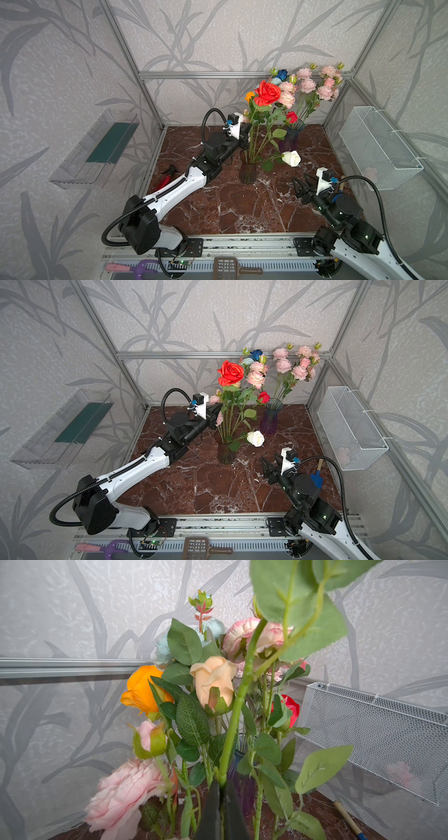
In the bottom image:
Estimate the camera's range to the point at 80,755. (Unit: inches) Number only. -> 15.9
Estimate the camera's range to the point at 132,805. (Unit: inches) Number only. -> 4.9
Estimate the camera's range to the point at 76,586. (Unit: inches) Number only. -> 12.3
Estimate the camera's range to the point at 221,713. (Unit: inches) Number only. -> 6.4
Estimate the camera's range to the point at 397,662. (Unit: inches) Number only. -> 17.7
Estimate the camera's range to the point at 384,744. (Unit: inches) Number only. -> 18.4
